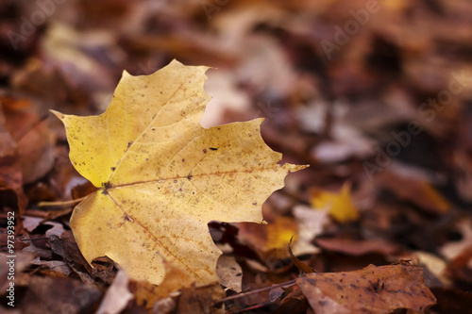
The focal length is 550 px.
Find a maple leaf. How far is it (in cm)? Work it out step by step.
Position in the image: (165, 175)
Opposite edges: (90, 262), (207, 68)
Apparent size = √((207 − 90)² + (262 − 68)²) = 227 px
True size ≈ 11.3 cm
Distance from the camera = focal length × true size / apparent size = 550 × 11.3 / 227 = 27.4 cm
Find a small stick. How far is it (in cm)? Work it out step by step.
Position in the image: (257, 290)
Opposite edges: (214, 304), (295, 279)
Apparent size = √((295 − 214)² + (304 − 279)²) = 85 px
True size ≈ 4.0 cm
Distance from the camera = focal length × true size / apparent size = 550 × 4.0 / 85 = 25.9 cm
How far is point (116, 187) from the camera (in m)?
0.276
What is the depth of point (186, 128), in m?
0.277
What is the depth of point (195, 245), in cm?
26.3
